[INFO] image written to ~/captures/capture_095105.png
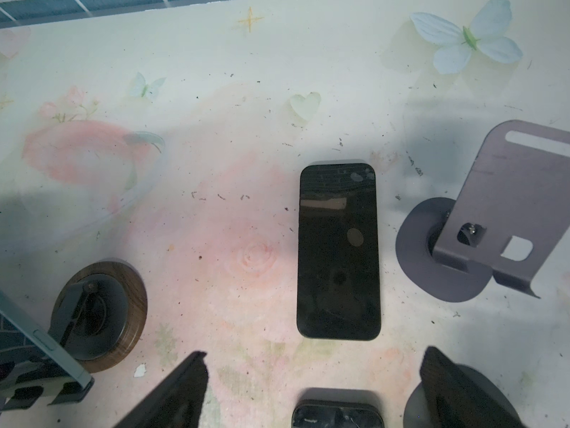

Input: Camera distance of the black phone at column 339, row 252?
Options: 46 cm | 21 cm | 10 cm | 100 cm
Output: 21 cm
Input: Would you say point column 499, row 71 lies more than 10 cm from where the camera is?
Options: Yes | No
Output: Yes
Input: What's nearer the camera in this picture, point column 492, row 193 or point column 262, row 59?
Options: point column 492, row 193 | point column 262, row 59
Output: point column 492, row 193
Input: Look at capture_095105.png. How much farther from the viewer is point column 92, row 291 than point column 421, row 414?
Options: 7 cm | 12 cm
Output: 7 cm
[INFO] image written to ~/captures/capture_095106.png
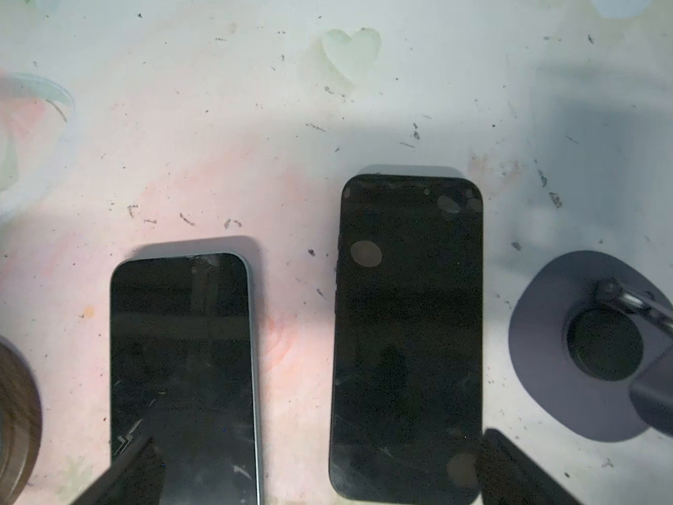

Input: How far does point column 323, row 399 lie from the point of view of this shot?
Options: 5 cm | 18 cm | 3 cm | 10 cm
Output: 18 cm
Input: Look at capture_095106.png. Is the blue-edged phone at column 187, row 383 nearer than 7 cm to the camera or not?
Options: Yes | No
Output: No
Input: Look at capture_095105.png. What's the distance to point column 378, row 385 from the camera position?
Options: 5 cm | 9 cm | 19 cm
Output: 19 cm
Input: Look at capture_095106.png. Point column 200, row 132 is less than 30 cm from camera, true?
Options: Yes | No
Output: Yes
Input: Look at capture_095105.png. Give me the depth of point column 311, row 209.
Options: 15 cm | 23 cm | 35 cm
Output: 23 cm
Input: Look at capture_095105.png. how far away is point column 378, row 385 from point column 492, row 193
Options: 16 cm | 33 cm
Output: 16 cm
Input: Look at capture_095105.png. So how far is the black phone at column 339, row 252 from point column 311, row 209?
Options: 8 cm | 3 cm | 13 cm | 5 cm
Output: 5 cm
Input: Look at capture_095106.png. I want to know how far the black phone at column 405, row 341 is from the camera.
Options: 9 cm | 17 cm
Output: 17 cm
